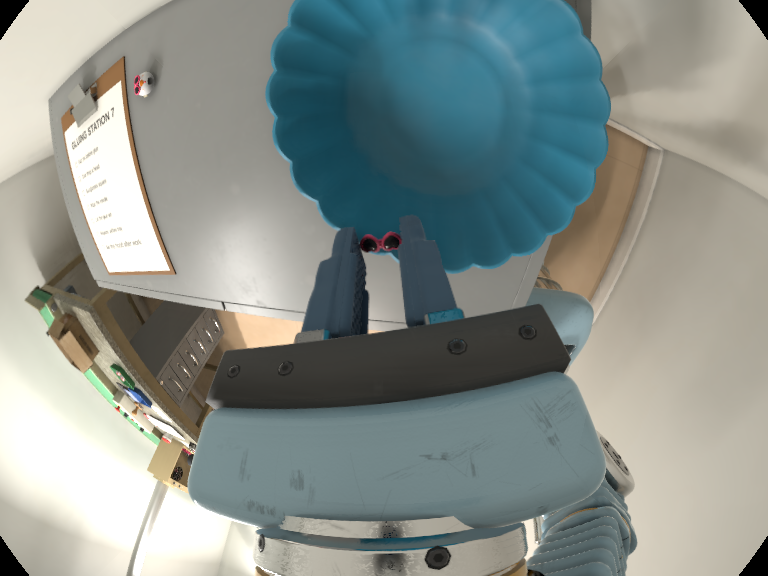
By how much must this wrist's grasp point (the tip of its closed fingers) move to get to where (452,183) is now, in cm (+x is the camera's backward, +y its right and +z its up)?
(-7.2, 6.1, 6.6)

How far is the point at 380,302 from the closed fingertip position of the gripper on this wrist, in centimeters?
16.9

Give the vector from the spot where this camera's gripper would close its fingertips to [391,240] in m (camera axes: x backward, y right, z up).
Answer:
(0.007, 0.005, 0.000)

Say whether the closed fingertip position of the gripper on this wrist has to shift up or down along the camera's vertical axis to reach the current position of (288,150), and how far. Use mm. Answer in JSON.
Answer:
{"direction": "up", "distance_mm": 67}

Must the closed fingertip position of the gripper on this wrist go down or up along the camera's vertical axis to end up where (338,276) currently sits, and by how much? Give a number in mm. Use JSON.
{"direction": "down", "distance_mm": 20}

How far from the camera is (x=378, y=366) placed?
0.062m

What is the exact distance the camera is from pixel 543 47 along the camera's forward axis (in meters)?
0.120

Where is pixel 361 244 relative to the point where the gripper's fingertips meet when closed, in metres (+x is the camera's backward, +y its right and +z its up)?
(0.004, -0.011, -0.001)

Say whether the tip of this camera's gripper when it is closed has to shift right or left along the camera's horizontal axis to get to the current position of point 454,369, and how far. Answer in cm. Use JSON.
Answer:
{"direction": "right", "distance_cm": 1.7}

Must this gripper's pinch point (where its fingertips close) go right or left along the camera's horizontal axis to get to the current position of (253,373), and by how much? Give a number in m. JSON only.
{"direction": "left", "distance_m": 0.034}

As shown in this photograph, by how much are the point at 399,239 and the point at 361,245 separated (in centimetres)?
2.1

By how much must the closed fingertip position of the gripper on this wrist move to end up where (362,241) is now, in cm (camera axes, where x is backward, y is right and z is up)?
(0.5, -1.0, 0.0)

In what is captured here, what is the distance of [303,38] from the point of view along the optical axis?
122 millimetres

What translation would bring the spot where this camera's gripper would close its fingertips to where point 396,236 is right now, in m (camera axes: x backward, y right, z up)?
(0.009, 0.008, 0.002)

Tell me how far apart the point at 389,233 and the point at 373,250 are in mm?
14

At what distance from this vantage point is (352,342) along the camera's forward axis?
0.069 meters

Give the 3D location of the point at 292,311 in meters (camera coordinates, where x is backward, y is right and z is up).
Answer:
(-0.341, -0.118, -0.030)

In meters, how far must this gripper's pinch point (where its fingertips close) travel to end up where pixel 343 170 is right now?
0.087

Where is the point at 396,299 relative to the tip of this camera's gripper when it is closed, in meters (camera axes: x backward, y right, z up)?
(-0.159, 0.015, -0.038)
